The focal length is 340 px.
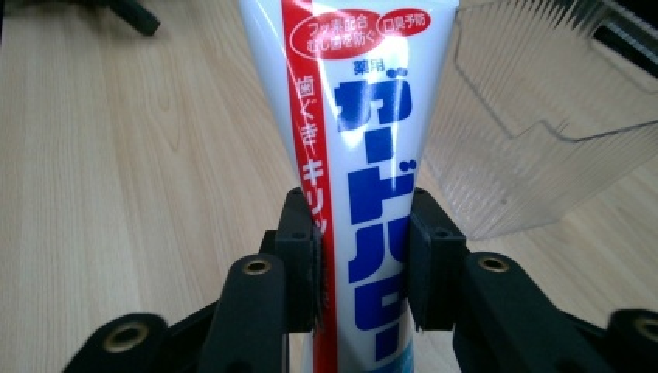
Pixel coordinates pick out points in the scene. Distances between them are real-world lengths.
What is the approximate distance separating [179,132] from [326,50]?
237 millimetres

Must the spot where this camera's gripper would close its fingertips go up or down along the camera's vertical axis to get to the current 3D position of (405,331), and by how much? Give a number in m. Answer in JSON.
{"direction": "down", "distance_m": 0.034}

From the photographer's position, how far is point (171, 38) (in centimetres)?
35.0

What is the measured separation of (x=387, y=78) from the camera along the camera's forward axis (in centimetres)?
7.4

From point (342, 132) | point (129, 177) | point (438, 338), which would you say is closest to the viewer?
point (342, 132)

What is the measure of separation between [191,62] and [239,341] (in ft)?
1.10

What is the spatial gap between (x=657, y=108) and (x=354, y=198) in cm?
20.7

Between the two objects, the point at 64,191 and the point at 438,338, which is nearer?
the point at 438,338

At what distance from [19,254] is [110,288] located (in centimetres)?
6.7

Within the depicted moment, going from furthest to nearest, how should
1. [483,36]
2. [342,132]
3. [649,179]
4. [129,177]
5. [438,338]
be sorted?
[649,179] > [129,177] > [483,36] > [438,338] > [342,132]

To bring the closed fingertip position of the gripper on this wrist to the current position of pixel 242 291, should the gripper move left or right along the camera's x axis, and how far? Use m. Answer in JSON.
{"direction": "left", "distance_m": 0.024}

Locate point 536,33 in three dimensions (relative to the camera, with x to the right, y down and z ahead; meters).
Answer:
(0.142, -0.104, 0.229)

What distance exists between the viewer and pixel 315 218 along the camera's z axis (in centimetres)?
8.3

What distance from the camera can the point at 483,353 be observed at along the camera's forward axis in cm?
6.4

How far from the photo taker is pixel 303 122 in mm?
77

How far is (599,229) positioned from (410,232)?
23.9 centimetres

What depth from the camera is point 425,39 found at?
0.241 ft

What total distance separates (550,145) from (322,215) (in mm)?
124

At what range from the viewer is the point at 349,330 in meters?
0.09

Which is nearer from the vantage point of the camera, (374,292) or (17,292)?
(374,292)

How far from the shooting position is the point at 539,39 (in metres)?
0.23

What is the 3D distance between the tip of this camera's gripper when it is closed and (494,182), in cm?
11.9

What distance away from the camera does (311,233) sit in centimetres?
7.7

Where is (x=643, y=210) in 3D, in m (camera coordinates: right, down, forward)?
(0.240, 0.019, 0.256)

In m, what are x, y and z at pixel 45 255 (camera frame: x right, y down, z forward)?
(-0.177, 0.044, 0.210)

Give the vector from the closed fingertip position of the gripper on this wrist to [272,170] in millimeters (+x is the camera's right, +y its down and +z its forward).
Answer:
(-51, -19, 145)

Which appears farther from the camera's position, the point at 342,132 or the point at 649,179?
the point at 649,179
